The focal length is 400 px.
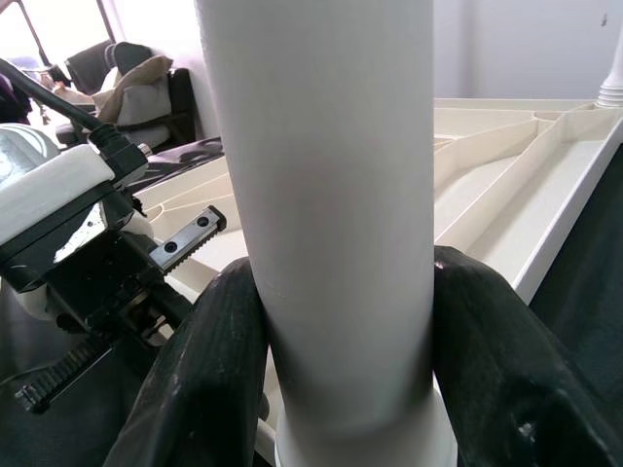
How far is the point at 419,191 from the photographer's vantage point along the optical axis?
0.207 ft

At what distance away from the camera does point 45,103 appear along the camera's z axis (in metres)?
0.147

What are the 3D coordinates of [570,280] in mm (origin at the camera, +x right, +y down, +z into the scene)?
(170, 35, 253)

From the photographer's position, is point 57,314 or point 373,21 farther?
point 57,314

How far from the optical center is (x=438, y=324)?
73 millimetres

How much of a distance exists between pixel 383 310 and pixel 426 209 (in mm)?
19

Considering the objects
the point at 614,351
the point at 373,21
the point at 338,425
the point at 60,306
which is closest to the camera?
the point at 373,21

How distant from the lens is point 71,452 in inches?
7.40

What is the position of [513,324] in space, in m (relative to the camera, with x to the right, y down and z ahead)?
(0.032, 0.015, 0.060)

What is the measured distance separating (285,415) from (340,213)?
50mm

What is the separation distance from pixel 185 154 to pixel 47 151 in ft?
1.607

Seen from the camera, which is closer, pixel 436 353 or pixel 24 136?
pixel 436 353

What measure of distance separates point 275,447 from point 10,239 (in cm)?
9.7

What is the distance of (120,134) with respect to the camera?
14.1 cm

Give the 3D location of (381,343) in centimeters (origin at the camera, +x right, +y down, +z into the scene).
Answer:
(1.2, 2.0, 6.8)

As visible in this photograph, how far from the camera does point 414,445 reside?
78 millimetres

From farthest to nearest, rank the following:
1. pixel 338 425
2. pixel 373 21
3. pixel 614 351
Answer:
1. pixel 614 351
2. pixel 338 425
3. pixel 373 21

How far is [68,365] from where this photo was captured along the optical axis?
158mm

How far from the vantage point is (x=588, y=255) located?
273 mm

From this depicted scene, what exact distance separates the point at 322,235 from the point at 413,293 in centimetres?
2.0

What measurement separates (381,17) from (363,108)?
1.2cm

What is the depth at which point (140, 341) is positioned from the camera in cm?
15.8

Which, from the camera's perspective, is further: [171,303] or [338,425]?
[171,303]
